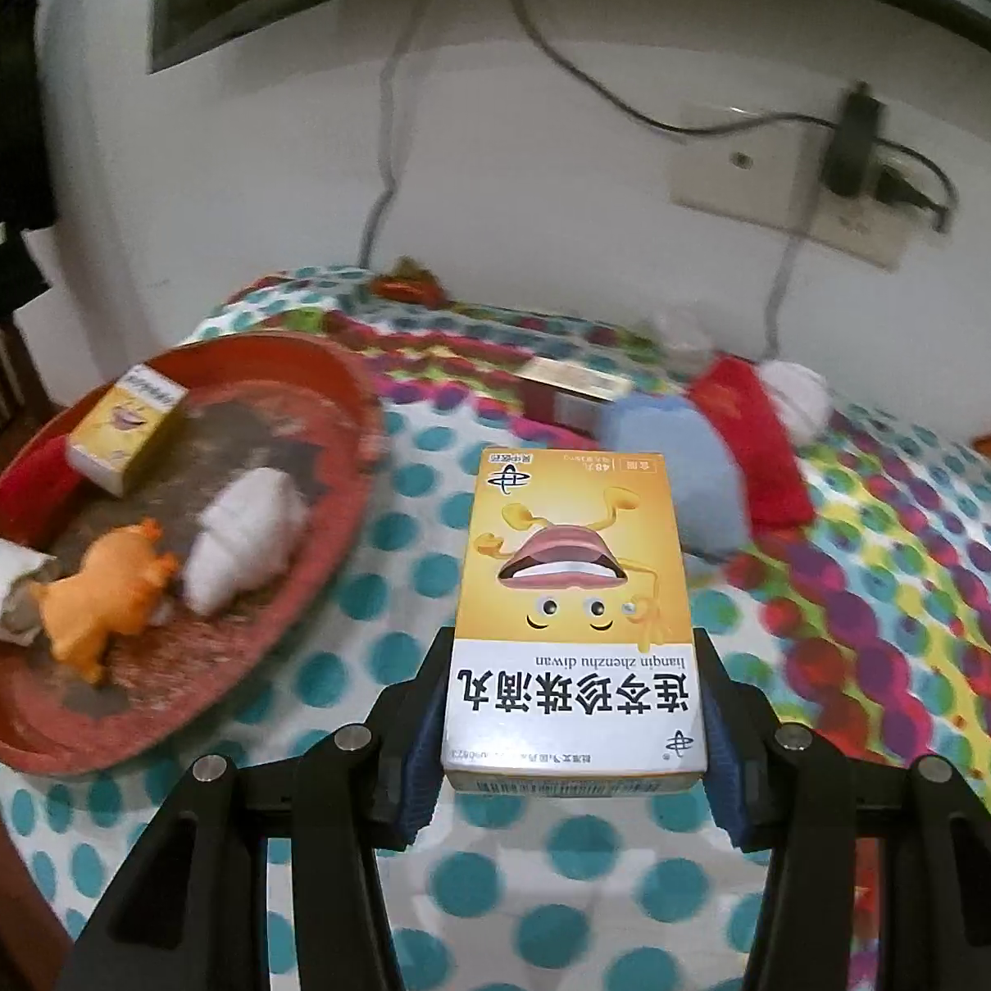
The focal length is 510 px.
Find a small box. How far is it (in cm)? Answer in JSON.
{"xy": [575, 685], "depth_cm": 8.9}
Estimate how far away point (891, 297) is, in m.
0.289
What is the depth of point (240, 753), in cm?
14.6
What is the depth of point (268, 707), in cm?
16.2
